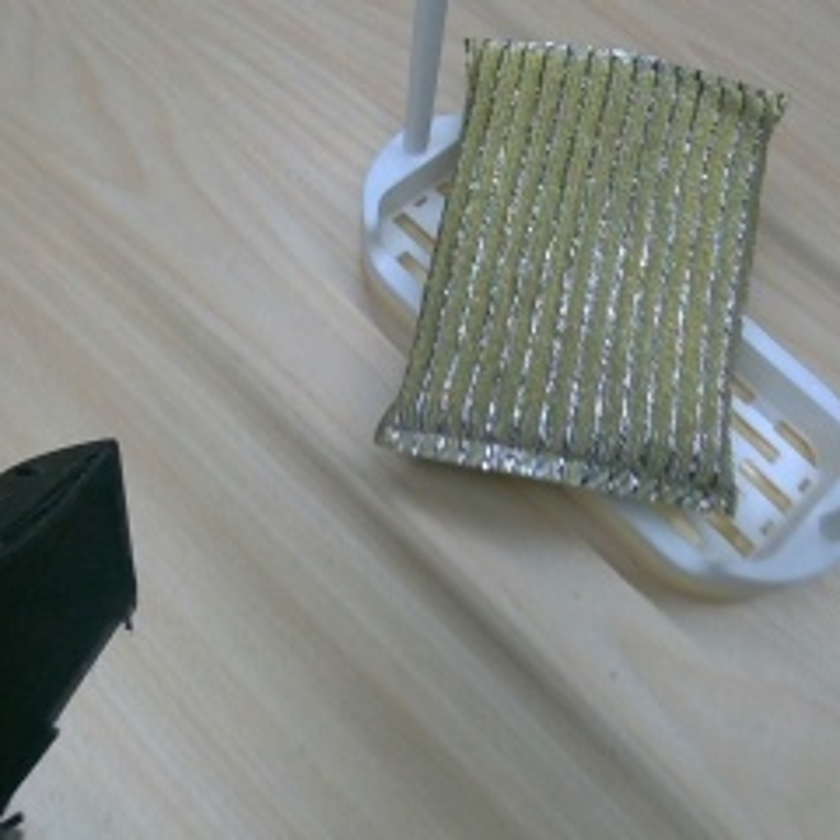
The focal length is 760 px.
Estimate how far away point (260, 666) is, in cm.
19.6
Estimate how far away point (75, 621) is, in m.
0.076
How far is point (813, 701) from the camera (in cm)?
20.1
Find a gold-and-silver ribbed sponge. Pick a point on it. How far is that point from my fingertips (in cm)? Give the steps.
Where the fingertips would meet: at (479, 463), depth ~ 11.2 cm
Gold-and-silver ribbed sponge: at (575, 334), depth ~ 20.2 cm
Forward = object depth - fingertip depth = 20.2 - 11.2 = 9.0 cm
Right of the fingertips ~ 3.3 cm
Down from the fingertips ~ -2.9 cm
Total distance = sqrt(forward**2 + right**2 + down**2) = sqrt(9.0**2 + 3.3**2 + (-2.9)**2) = 10.0 cm
